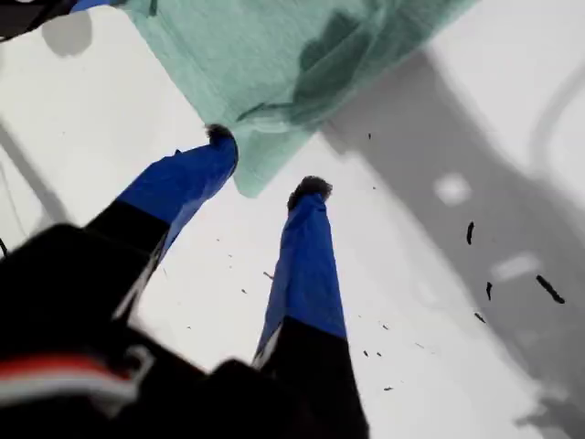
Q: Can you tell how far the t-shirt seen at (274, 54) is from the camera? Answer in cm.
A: 23.4
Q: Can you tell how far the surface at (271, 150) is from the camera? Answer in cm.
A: 26.1
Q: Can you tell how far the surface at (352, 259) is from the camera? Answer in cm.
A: 26.7
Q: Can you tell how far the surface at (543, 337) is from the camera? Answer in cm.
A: 22.6
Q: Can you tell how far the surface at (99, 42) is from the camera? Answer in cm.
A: 30.0
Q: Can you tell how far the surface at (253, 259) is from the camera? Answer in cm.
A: 31.0
